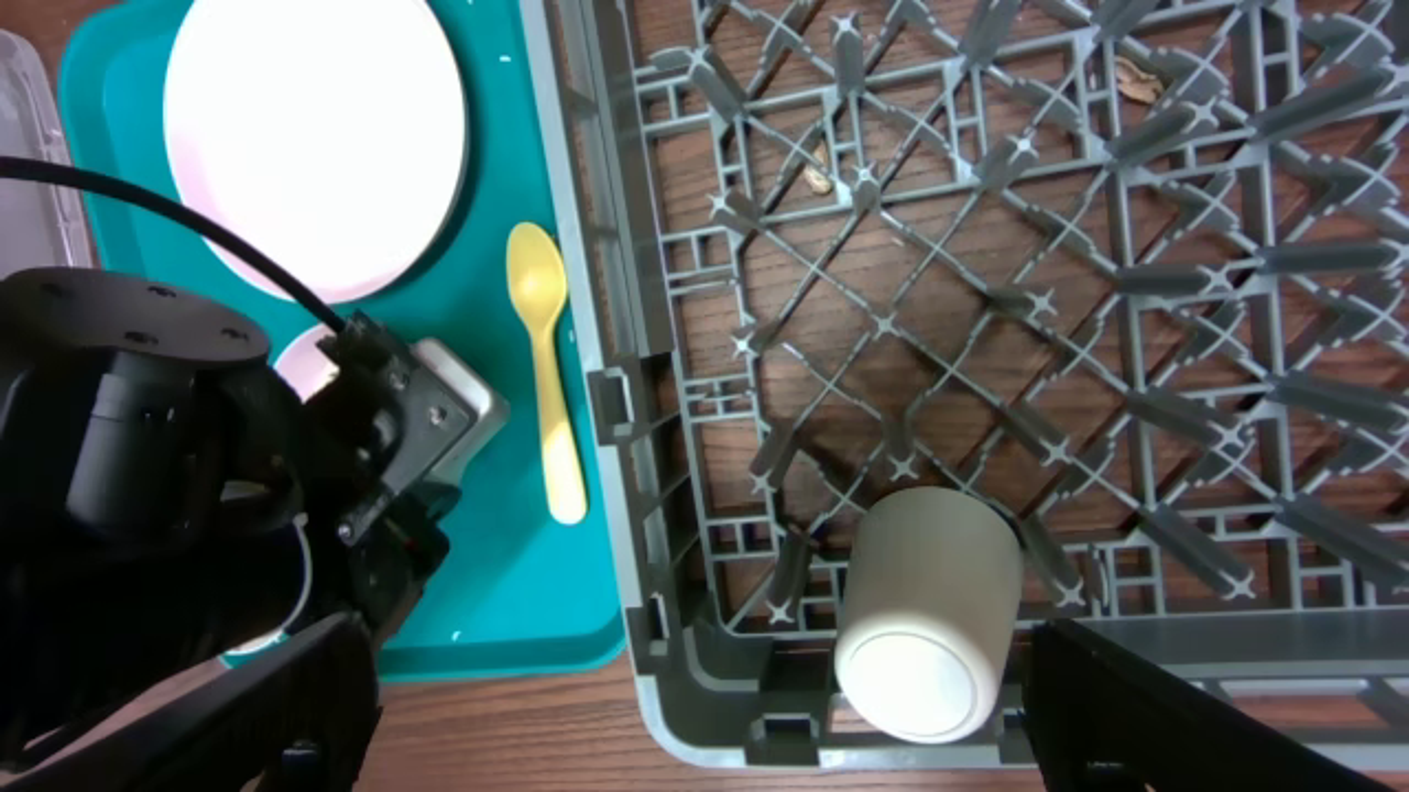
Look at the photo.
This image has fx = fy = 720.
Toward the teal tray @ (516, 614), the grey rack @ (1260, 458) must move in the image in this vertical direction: down.
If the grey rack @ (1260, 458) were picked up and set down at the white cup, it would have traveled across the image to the left.
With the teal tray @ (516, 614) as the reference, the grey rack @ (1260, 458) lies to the right in the picture.
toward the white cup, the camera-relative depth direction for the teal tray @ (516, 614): closer
